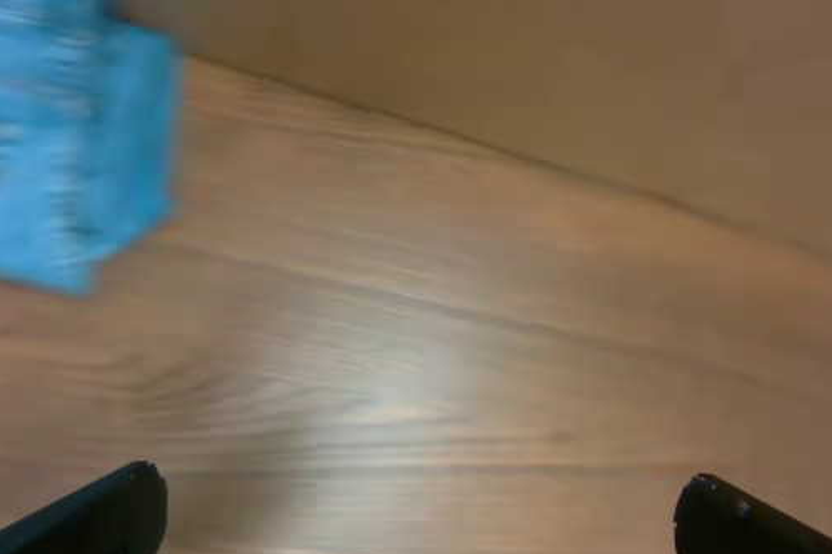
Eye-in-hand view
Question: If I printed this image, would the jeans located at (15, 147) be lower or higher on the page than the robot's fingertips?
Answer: higher

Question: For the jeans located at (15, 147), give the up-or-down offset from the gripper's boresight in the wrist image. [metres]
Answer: 0.006 m up

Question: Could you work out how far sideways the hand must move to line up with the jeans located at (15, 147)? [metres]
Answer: 0.277 m left

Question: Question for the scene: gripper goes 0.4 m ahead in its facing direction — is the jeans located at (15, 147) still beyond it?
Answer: no

